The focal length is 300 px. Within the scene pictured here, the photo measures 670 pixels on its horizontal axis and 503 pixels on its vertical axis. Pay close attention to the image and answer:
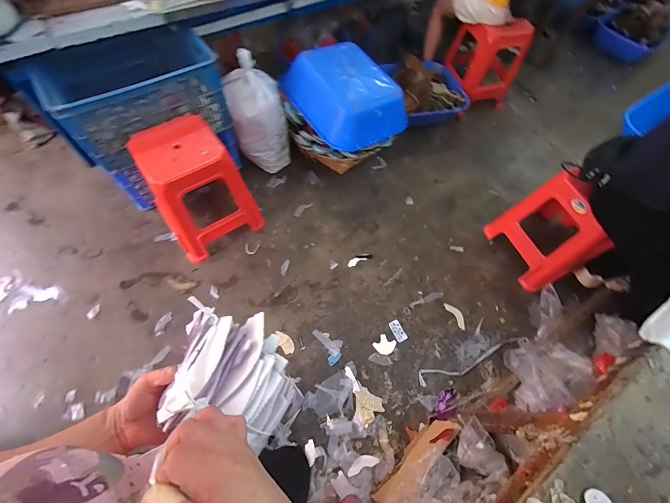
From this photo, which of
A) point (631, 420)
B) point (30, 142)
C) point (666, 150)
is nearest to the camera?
point (631, 420)

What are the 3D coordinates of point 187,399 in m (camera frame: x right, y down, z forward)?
(-0.148, 0.148, 0.298)

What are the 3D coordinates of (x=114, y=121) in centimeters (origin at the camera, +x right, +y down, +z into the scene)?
(-87.3, -51.6, 117.7)

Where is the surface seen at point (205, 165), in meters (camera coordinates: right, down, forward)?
(-0.474, -0.314, 1.083)

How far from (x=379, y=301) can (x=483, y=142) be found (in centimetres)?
137.9

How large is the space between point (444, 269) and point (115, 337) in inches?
58.84

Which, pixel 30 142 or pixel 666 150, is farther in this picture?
pixel 30 142

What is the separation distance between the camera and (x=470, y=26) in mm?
1741

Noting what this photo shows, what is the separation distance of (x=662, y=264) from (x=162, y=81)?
6.619ft

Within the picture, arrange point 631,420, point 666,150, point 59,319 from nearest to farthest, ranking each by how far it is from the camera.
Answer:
point 631,420 → point 666,150 → point 59,319

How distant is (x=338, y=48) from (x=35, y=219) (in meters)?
1.717

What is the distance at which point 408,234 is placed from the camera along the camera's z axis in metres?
1.573

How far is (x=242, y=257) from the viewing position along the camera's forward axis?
143.9 centimetres

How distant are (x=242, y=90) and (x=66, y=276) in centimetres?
116.2

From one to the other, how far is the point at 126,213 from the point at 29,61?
65.9 cm

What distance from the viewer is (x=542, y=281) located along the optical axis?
1.371 metres

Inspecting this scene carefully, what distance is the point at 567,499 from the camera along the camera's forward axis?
499 millimetres

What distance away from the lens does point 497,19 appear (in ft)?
5.618

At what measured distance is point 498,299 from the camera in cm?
140.9

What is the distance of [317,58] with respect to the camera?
142.2 centimetres

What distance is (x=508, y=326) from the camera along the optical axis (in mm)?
1350

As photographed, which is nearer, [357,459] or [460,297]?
[357,459]
